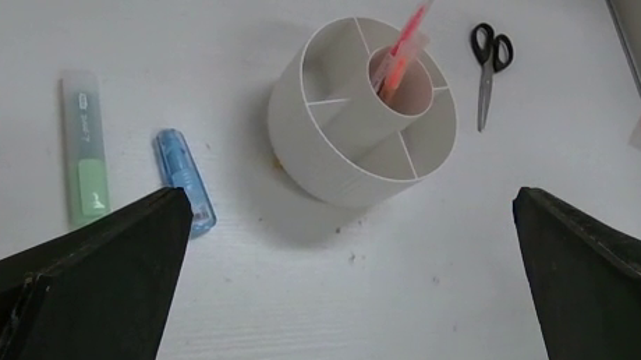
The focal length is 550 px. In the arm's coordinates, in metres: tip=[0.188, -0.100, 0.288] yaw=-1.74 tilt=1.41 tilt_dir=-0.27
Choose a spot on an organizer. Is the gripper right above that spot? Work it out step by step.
Organizer: pixel (351, 169)
Where the gripper would land: (155, 336)
Gap right in the image ~ 0.102 m
Gap up in the image ~ 0.111 m
Image right, in the arm's axes = (cos(yaw), sin(yaw)) = (cos(-1.74), sin(-1.74)) = (-0.168, -0.986)
Image up, in the arm's axes = (-sin(yaw), cos(yaw)) = (0.986, -0.168)
Move = gap right * image right + gap up * image up = 0.102 * (-0.168, -0.986) + 0.111 * (0.986, -0.168) = (0.092, -0.119) m
Target = tip + move = (0.188, -0.100) + (0.092, -0.119) = (0.280, -0.219) m
Distance to move = sqrt(0.092**2 + (-0.119)**2) = 0.150 m
Lined up (within 0.02 m)? 0.150 >= 0.02, so no
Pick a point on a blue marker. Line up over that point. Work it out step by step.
Blue marker: pixel (179, 169)
Where the gripper would land: (155, 336)
Gap right in the image ~ -0.006 m (measured in the arm's xy plane; from this camera angle, the point appears right of the landing spot)
Gap up in the image ~ 0.117 m
Image right, in the arm's axes = (cos(yaw), sin(yaw)) = (cos(-1.74), sin(-1.74)) = (-0.168, -0.986)
Image up, in the arm's axes = (-sin(yaw), cos(yaw)) = (0.986, -0.168)
Move = gap right * image right + gap up * image up = -0.006 * (-0.168, -0.986) + 0.117 * (0.986, -0.168) = (0.116, -0.014) m
Target = tip + move = (0.188, -0.100) + (0.116, -0.014) = (0.304, -0.114) m
Distance to move = sqrt(0.116**2 + (-0.014)**2) = 0.117 m
Lined up before moving (within 0.02 m)? 0.117 >= 0.02, so no
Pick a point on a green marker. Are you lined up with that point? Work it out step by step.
Green marker: pixel (85, 158)
Where the gripper would land: (155, 336)
Gap right in the image ~ -0.069 m
Gap up in the image ~ 0.110 m
Image right, in the arm's axes = (cos(yaw), sin(yaw)) = (cos(-1.74), sin(-1.74)) = (-0.168, -0.986)
Image up, in the arm's axes = (-sin(yaw), cos(yaw)) = (0.986, -0.168)
Move = gap right * image right + gap up * image up = -0.069 * (-0.168, -0.986) + 0.110 * (0.986, -0.168) = (0.120, 0.050) m
Target = tip + move = (0.188, -0.100) + (0.120, 0.050) = (0.308, -0.050) m
Distance to move = sqrt(0.120**2 + 0.050**2) = 0.130 m
Lined up (within 0.02 m)? 0.130 >= 0.02, so no
